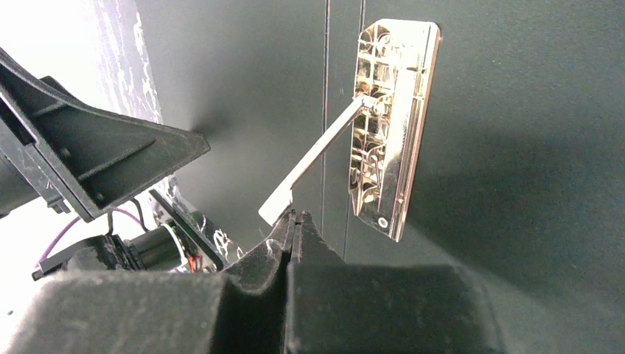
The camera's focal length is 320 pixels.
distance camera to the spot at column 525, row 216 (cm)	11.5
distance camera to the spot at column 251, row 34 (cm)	18.8
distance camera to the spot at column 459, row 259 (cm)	14.1
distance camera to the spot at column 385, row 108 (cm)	13.5
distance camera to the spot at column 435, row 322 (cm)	3.0
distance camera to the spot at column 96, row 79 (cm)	49.4
